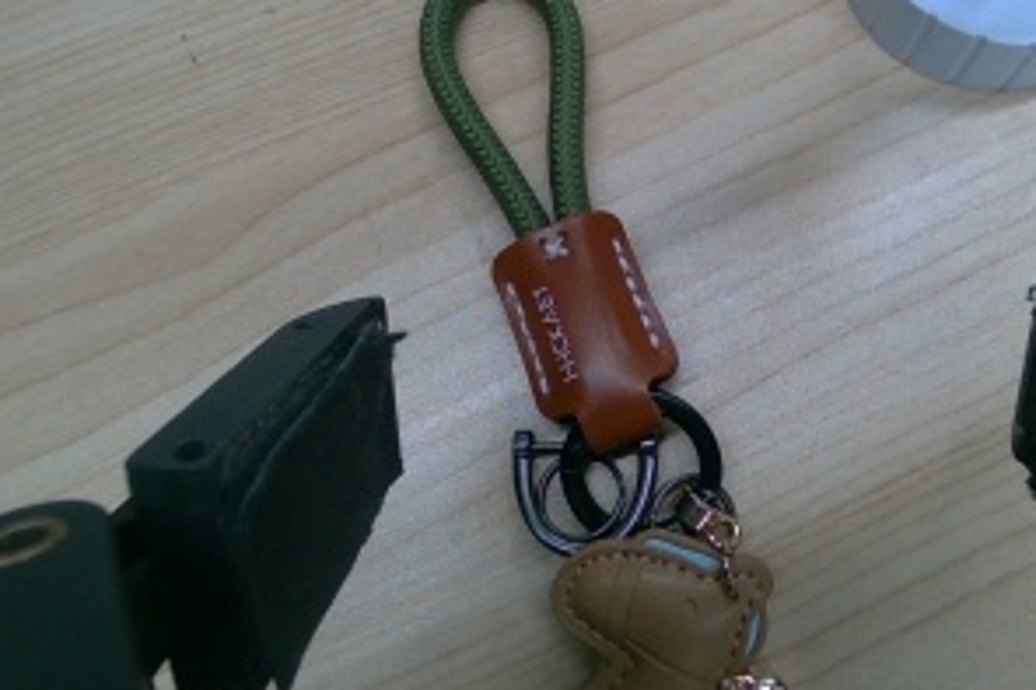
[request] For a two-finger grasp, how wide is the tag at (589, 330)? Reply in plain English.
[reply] The true width of the tag at (589, 330) is 2.4 centimetres.
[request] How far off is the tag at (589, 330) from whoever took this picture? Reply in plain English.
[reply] The tag at (589, 330) is at a depth of 12.9 centimetres.
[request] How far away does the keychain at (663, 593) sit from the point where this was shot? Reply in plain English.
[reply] From the viewpoint of this photo, the keychain at (663, 593) is 11.8 centimetres away.
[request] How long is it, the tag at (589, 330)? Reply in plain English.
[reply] End to end, the tag at (589, 330) spans about 4.0 centimetres.
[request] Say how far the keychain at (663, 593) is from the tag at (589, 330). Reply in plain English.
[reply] The keychain at (663, 593) and the tag at (589, 330) are 4.3 centimetres apart.
